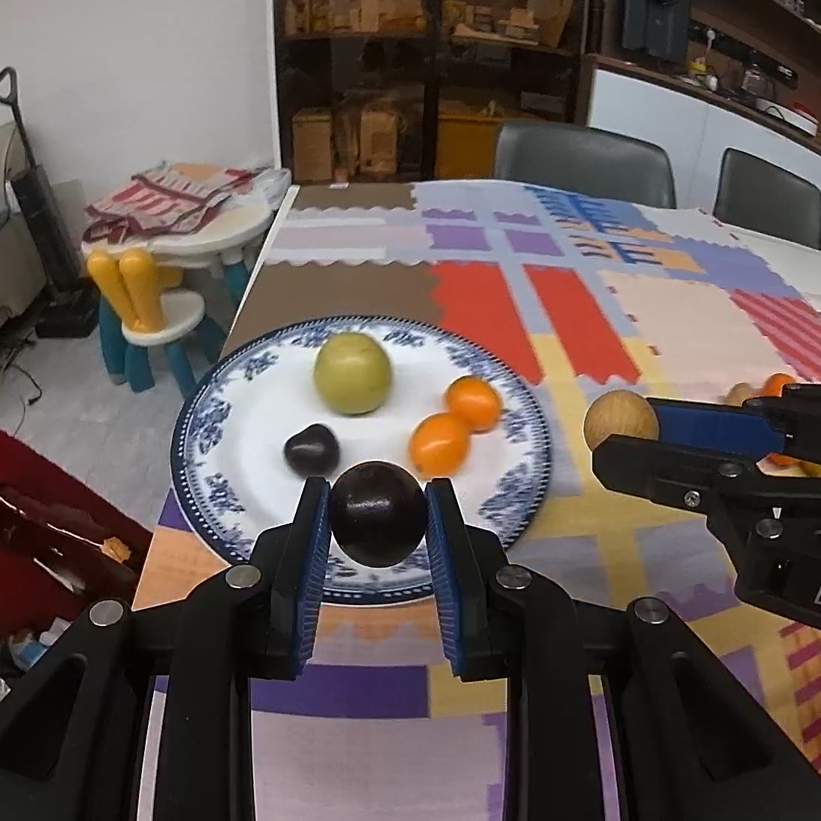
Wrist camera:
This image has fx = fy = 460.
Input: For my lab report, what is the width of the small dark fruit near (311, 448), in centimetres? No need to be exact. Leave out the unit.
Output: 3
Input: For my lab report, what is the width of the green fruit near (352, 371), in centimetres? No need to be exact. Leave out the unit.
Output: 5
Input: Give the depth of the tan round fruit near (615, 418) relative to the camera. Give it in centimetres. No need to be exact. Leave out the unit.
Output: 13
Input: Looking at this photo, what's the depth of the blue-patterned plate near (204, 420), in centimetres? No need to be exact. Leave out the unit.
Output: 26
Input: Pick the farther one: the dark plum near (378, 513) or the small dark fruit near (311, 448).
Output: small dark fruit
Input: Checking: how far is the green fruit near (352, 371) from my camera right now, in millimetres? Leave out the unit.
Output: 259
